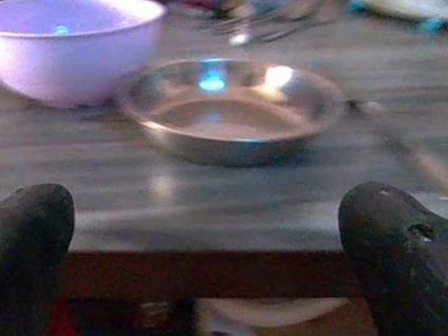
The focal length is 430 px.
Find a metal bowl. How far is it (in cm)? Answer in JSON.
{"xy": [223, 112], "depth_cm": 30.6}
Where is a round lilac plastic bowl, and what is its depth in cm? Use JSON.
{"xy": [61, 51], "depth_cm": 26.1}
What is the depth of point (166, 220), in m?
0.211
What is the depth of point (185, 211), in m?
0.217
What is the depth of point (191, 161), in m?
0.254
